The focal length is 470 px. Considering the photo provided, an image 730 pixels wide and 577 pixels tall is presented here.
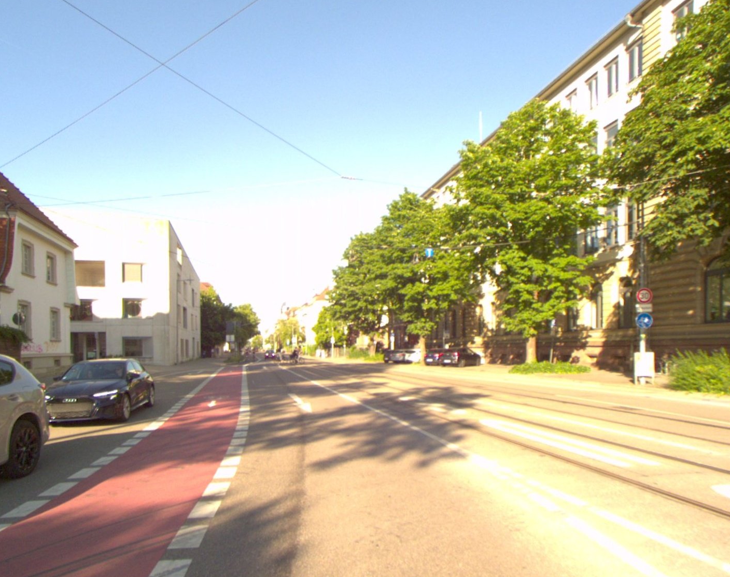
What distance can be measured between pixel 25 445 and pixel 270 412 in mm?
6687

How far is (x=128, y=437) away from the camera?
8.71 meters

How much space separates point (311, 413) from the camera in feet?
37.8

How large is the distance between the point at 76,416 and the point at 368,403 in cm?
758

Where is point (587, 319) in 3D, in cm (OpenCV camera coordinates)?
(1385, 211, 3090)

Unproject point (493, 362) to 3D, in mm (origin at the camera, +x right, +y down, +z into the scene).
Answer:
(10749, 6471, 40494)

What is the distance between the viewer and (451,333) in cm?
5003

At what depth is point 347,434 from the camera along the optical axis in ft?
29.1

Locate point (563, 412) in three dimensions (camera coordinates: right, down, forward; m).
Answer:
(4.84, 3.10, 11.67)

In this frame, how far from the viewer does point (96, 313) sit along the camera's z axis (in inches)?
1651

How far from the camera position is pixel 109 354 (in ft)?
136

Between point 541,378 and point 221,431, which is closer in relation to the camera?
point 221,431

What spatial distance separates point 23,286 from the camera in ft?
73.6

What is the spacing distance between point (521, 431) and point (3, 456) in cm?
842

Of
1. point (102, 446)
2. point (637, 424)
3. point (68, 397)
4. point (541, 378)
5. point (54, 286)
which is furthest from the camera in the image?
point (54, 286)

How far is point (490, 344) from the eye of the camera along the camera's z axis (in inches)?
1636

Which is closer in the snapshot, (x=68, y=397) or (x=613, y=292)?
(x=68, y=397)

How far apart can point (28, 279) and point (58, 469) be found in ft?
69.0

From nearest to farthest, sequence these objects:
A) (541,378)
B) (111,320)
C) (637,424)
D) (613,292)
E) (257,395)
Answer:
(637,424) < (257,395) < (541,378) < (613,292) < (111,320)

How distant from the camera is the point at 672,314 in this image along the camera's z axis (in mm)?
24557

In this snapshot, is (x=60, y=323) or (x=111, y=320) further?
(x=111, y=320)

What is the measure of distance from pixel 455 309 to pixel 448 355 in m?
13.9

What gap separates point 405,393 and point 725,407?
29.8ft
